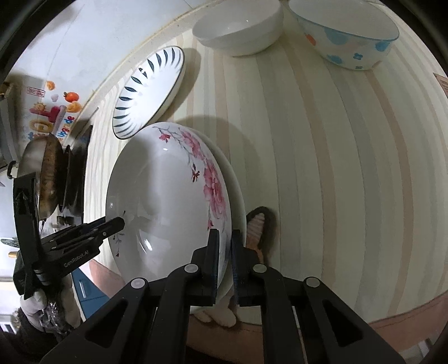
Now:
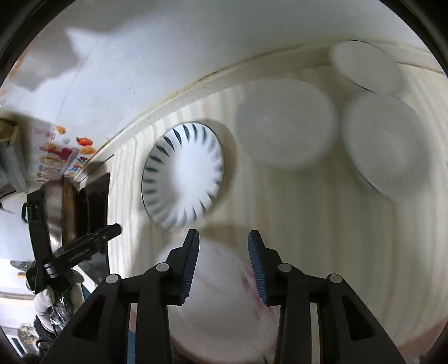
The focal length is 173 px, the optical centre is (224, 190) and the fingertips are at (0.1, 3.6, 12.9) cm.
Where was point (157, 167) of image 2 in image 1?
[130, 95]
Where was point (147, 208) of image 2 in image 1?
[117, 133]
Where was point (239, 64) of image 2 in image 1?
[208, 2]
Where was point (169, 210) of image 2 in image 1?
[135, 127]
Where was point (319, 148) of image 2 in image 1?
[268, 27]
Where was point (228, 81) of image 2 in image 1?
[198, 16]
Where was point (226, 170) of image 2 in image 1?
[188, 75]
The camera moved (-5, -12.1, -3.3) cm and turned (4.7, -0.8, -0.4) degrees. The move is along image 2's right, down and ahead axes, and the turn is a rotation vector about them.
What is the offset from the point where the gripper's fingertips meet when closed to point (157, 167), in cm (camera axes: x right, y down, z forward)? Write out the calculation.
Match in image 1: (130, 95)
Lens distortion: too large to triangulate
Estimated depth ≈ 33.2 cm
Right of the camera ≈ -13.5 cm
Down from the camera ≈ -4.7 cm
From the fingertips = (right, down, depth) - fingertips = (-13.5, -4.7, 33.2) - (0.1, 3.6, 12.9) = (-13.6, -8.3, 20.3) cm
Between the fingers? no
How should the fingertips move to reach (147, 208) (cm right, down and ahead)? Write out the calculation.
Match in image 1: (117, 133)
Lens distortion: too large to triangulate
Estimated depth ≈ 33.2 cm
Right of the camera ≈ -15.8 cm
Down from the camera ≈ 3.8 cm
From the fingertips = (right, down, depth) - fingertips = (-15.8, 3.8, 33.2) - (0.1, 3.6, 12.9) = (-15.9, 0.2, 20.3) cm
Between the fingers? no
